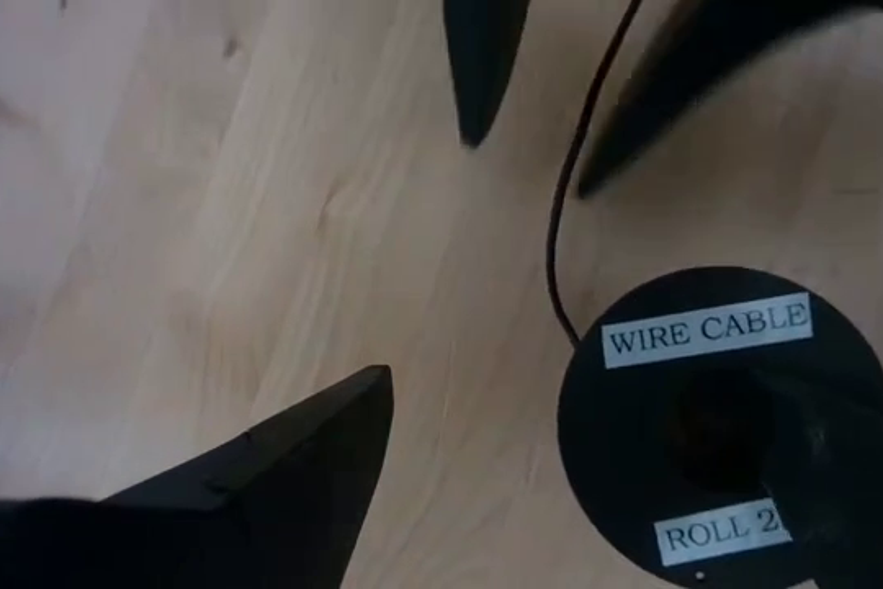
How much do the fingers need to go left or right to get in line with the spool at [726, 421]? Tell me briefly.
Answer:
Around 1.3 inches right.
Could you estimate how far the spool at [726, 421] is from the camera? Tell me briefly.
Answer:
Maybe 4.2 inches.
